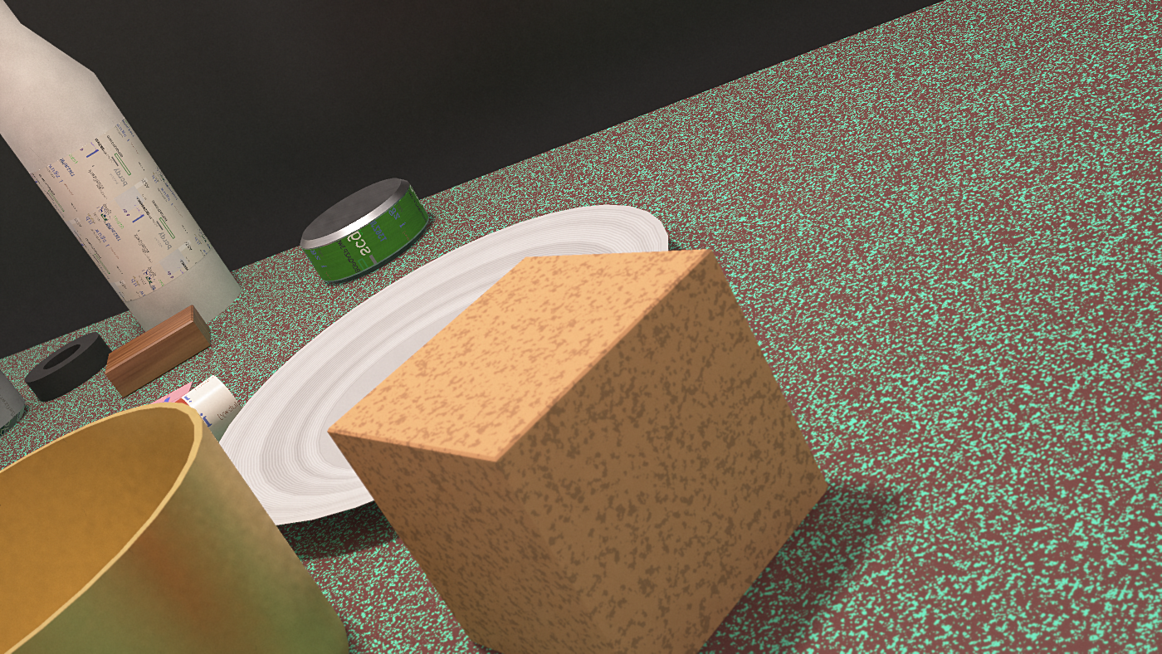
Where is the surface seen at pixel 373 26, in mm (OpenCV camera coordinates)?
(-161, -233, 948)

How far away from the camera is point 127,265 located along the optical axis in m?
0.871

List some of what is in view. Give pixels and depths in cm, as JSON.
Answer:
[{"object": "can", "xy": [364, 231], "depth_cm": 79.4}, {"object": "box", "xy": [588, 456], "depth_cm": 31.8}]

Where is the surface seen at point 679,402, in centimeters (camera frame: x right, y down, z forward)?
(2.7, 2.1, 33.8)

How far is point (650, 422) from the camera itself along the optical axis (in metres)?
0.331

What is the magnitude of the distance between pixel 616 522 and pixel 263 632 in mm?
131

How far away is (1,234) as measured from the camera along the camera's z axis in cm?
118.0

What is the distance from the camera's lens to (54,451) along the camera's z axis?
46.9cm

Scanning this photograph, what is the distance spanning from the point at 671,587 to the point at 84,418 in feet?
2.028

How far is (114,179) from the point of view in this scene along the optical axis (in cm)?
85.1

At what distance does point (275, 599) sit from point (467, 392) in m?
0.111

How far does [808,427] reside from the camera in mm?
415

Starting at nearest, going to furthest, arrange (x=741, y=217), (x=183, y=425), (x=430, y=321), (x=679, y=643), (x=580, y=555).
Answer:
(x=580, y=555) < (x=679, y=643) < (x=183, y=425) < (x=741, y=217) < (x=430, y=321)

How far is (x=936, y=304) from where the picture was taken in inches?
17.43

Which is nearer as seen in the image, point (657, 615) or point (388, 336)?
point (657, 615)

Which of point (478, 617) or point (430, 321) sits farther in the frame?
point (430, 321)

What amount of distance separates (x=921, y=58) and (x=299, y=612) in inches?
17.63

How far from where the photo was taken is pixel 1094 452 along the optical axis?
33.8cm
